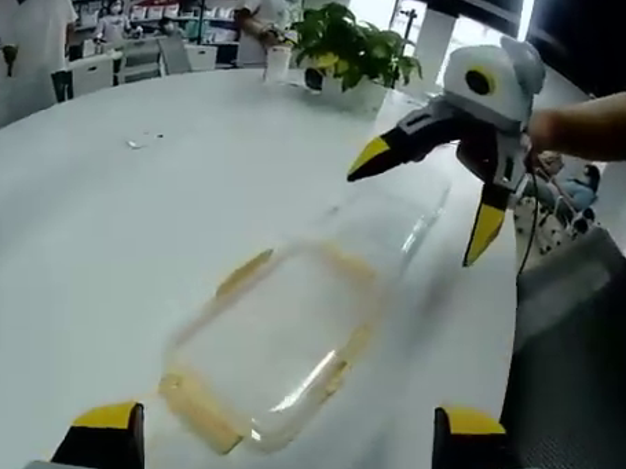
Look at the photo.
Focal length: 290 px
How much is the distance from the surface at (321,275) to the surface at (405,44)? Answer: 77.1 centimetres.
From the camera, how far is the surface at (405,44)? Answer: 68.2 centimetres.
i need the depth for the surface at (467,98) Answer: 20.8 centimetres.
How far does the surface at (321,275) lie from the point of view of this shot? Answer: 26.7 centimetres.
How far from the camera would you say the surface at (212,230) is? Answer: 28.0 centimetres.
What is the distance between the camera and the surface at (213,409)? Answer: 15.1 centimetres.
